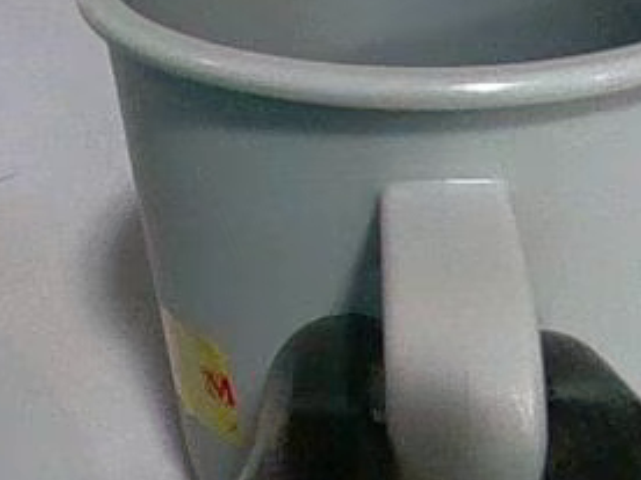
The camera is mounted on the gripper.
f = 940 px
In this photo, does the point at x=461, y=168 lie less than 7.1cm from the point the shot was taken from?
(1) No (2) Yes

(1) No

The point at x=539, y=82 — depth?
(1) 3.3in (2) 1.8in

(1) 3.3in

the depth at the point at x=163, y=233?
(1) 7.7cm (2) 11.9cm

(2) 11.9cm

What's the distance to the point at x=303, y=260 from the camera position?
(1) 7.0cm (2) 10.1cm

(2) 10.1cm

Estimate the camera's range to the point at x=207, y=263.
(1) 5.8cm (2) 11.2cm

(2) 11.2cm

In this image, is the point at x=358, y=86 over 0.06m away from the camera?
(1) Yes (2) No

(1) Yes

